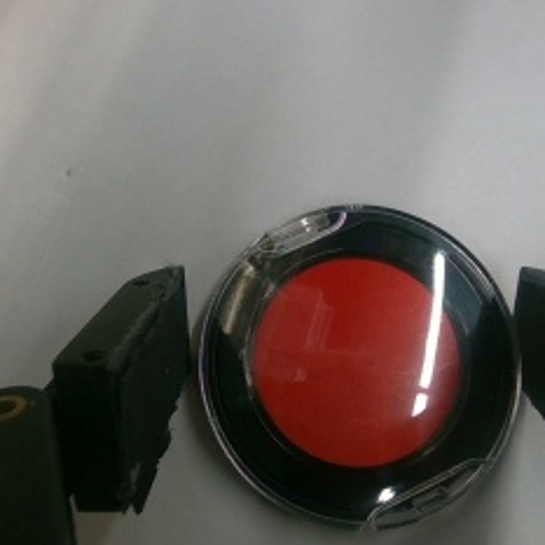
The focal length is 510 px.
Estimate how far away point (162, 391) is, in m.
0.080
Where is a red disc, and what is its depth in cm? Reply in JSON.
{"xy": [356, 366], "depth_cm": 10.1}
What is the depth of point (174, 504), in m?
0.102
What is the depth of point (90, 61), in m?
0.130
